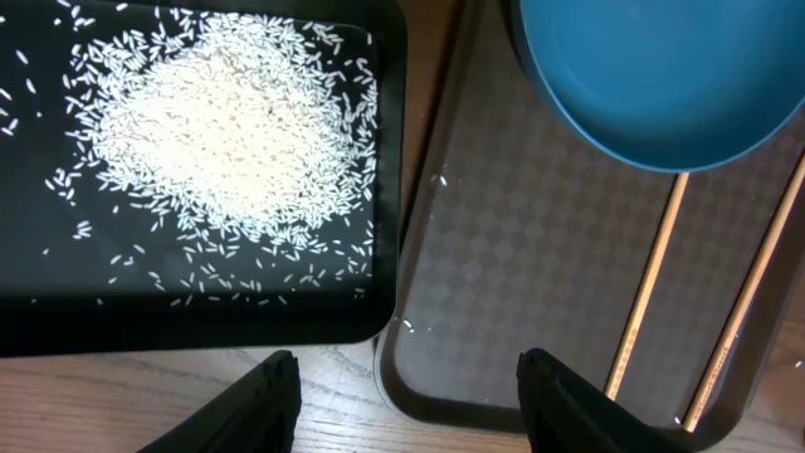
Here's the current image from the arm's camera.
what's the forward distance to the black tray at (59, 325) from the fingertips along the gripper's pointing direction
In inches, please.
Around 4.2 in to go.

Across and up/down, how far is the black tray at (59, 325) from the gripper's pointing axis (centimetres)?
The gripper should go 19.1 cm to the left and 7.5 cm down.

